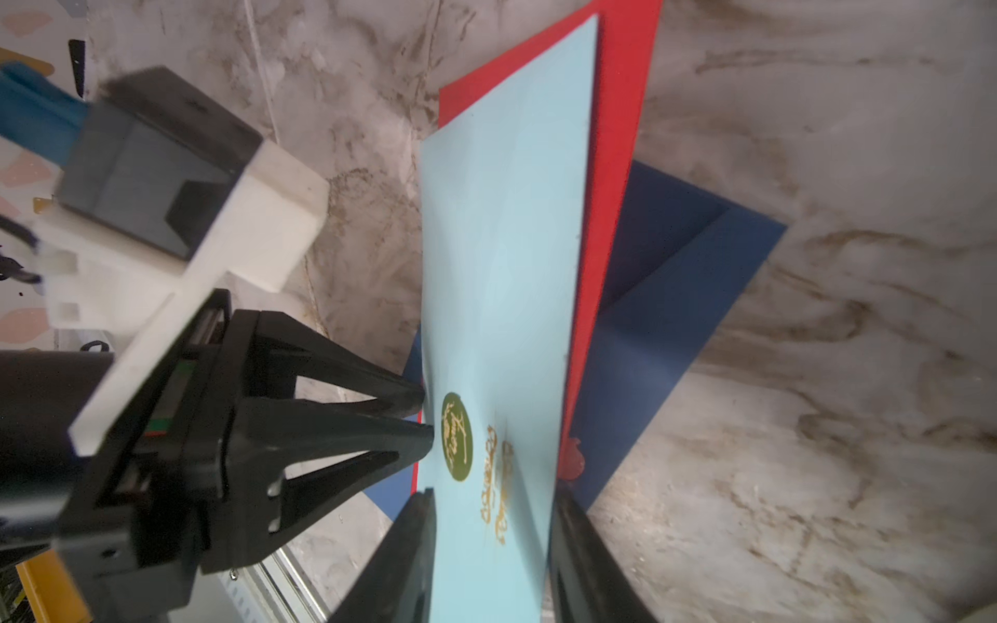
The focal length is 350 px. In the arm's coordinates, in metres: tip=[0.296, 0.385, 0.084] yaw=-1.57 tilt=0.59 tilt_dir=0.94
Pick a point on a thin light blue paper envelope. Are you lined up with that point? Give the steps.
Thin light blue paper envelope: at (507, 159)
Going straight down, the gripper lands at: (501, 499)
Error right in the picture ≈ 0.001 m
Error up in the picture ≈ 0.086 m
Picture right, in the arm's axes = (cos(yaw), sin(yaw)) = (cos(-1.57), sin(-1.57)) = (0.001, -1.000)
Picture up, in the arm's axes = (-sin(yaw), cos(yaw)) = (1.000, 0.001)
Move = error right × picture right + error up × picture up = 0.001 × (0.001, -1.000) + 0.086 × (1.000, 0.001) = (0.086, -0.001) m
New position = tip + move = (0.296, 0.385) + (0.086, -0.001) = (0.382, 0.384) m
Length of the move = √(0.086² + (-0.001)²) = 0.086 m
Lined up (within 0.02 m)? 0.086 ≥ 0.02, so no
